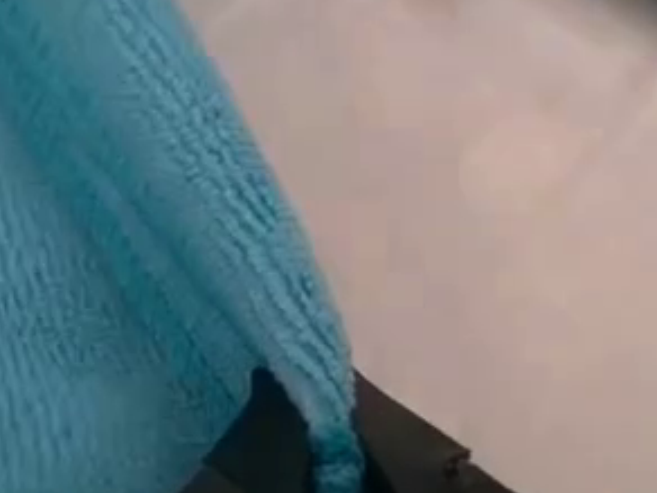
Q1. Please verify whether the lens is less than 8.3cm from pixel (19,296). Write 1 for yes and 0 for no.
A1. 0

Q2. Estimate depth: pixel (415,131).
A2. About 15.5cm from the camera.

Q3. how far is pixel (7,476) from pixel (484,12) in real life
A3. Somewhere around 14.0cm.

